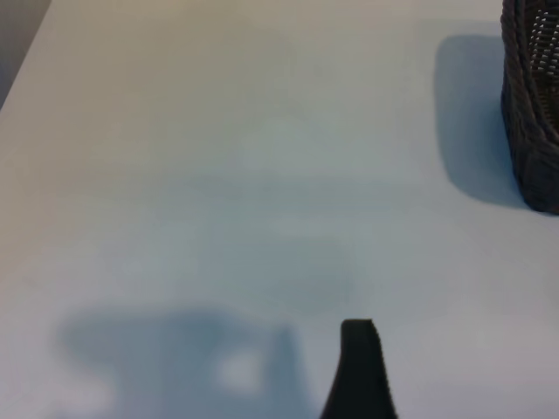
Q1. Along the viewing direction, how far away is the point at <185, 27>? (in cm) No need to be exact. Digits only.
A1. 42

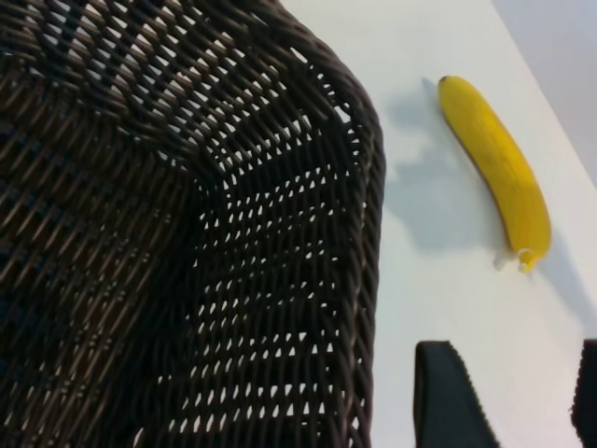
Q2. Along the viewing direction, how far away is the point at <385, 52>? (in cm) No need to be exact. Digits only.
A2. 42

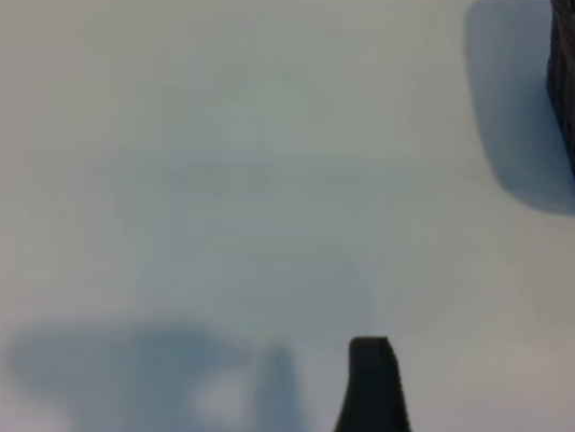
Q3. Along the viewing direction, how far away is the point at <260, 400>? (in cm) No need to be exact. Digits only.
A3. 27

